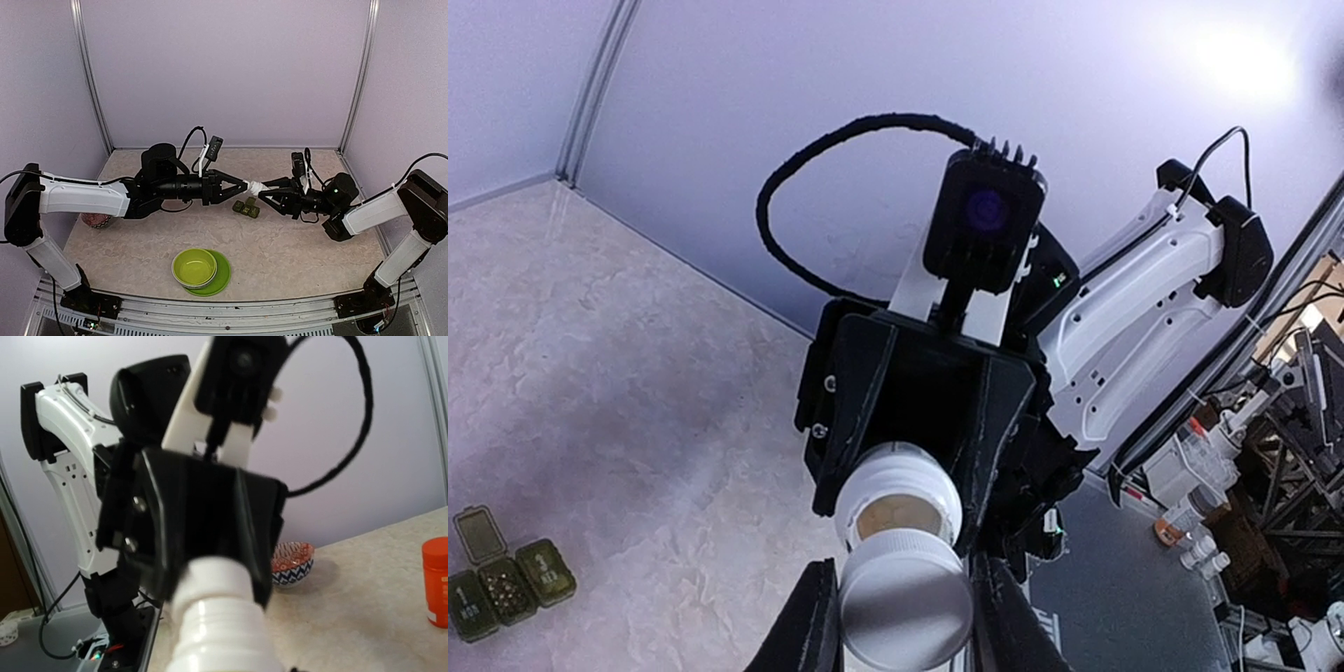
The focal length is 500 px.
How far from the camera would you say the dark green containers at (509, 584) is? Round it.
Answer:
The camera sees the dark green containers at (509, 584) at a depth of 0.21 m.
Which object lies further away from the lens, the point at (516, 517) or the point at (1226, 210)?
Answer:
When the point at (516, 517) and the point at (1226, 210) are compared by camera distance, the farther is the point at (1226, 210).
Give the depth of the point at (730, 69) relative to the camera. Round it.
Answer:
The z-distance from the camera to the point at (730, 69) is 0.58 m.
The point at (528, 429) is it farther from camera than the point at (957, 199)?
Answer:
yes
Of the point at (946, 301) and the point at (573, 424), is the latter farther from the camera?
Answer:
yes
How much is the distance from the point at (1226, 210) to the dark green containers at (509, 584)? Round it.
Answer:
The segment joining the point at (1226, 210) and the dark green containers at (509, 584) has a length of 0.56 m.
